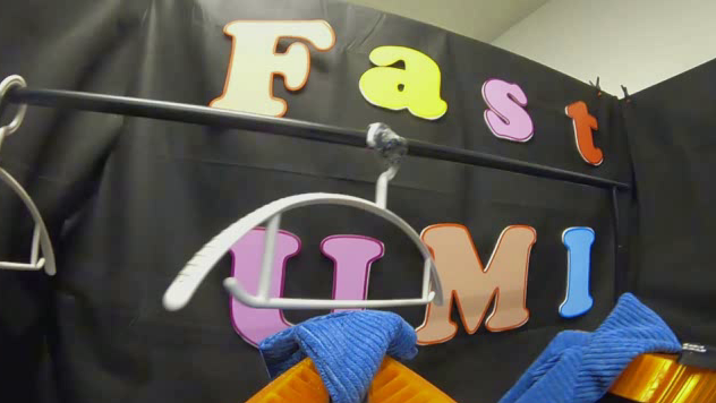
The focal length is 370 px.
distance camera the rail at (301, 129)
Roughly 30.2 cm
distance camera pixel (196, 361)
Roughly 54.8 cm
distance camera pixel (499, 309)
Roughly 72.3 cm
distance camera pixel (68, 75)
Roughly 41.0 cm
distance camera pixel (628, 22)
Roughly 118.8 cm
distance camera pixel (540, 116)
Roughly 94.9 cm
